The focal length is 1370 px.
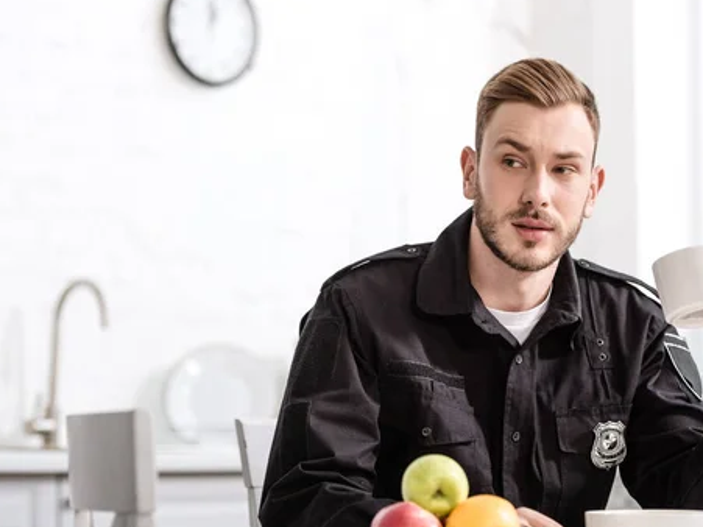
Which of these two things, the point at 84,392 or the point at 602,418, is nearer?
the point at 602,418

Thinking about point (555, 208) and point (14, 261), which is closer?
point (555, 208)

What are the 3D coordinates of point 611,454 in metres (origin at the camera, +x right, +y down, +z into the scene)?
(0.36, 0.26, 1.89)

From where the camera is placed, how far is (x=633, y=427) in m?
1.96

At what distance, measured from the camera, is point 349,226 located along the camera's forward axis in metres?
3.88

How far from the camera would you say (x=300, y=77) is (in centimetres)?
387

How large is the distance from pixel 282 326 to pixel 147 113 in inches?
26.9

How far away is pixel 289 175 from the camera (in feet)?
12.5

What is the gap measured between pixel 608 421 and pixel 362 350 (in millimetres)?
364

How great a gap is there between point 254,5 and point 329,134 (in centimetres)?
41

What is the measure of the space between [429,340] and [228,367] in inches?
73.1

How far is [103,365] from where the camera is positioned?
354cm

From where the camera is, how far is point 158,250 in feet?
11.9

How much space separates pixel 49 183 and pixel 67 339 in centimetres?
40

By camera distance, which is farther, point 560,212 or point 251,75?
point 251,75

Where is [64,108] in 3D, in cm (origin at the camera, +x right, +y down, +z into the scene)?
(-74, -40, 353)

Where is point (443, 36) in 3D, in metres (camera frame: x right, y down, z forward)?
(0.27, -0.67, 4.06)

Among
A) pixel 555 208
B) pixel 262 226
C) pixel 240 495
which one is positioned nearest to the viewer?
pixel 555 208

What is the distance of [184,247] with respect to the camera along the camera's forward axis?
144 inches

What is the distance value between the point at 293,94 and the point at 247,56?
0.17 metres

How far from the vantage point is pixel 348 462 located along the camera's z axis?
171 cm

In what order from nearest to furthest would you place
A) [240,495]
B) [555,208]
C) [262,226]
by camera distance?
1. [555,208]
2. [240,495]
3. [262,226]

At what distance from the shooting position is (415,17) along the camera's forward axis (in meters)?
4.03
